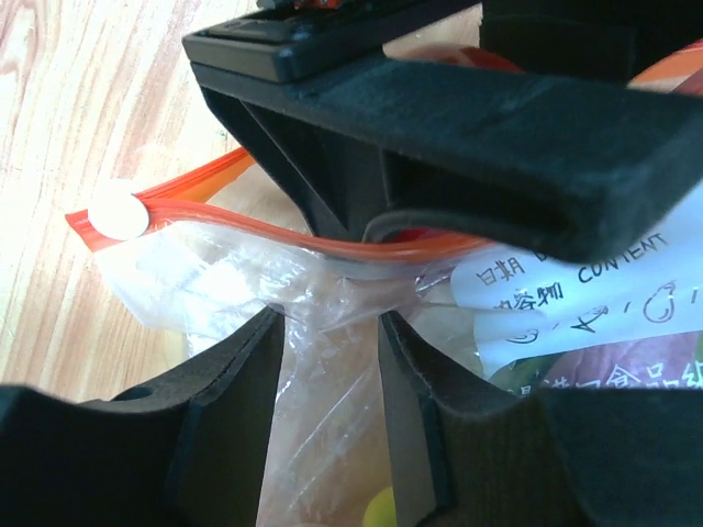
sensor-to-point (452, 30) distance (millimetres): 179
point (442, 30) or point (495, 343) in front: point (495, 343)
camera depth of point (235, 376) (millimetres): 85
